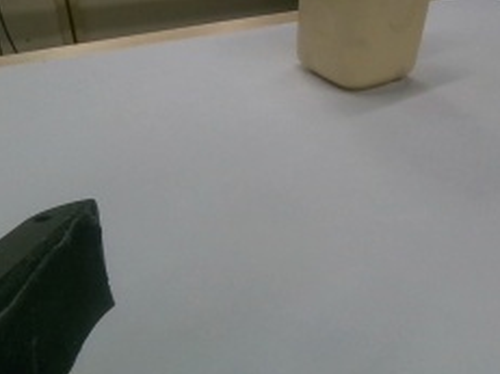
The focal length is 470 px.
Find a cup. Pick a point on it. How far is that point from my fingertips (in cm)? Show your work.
Where the fingertips would meet: pixel (317, 217), depth ≈ 11.4 cm
Cup: pixel (369, 1), depth ≈ 32.5 cm
Ahead = object depth - fingertip depth = 32.5 - 11.4 = 21.1 cm
Right of the fingertips ≈ 5.4 cm
Down from the fingertips ≈ -13.6 cm
Distance = sqrt(ahead^2 + right^2 + down^2) = sqrt(21.1^2 + 5.4^2 + (-13.6)^2) = 25.7 cm
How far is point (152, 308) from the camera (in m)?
0.190
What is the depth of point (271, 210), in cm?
24.5
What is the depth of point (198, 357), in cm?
17.2
